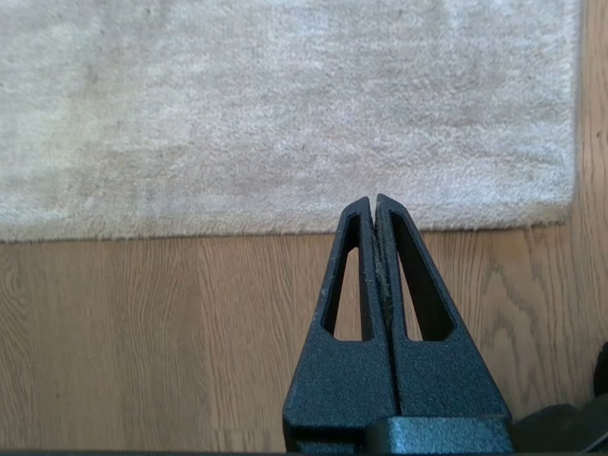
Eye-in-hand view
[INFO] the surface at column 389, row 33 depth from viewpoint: 52 centimetres
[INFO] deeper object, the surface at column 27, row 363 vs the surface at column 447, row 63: the surface at column 27, row 363
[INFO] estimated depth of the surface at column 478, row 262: 54 centimetres
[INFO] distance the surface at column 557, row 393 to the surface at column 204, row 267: 51 centimetres
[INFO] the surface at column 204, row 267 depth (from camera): 59 centimetres
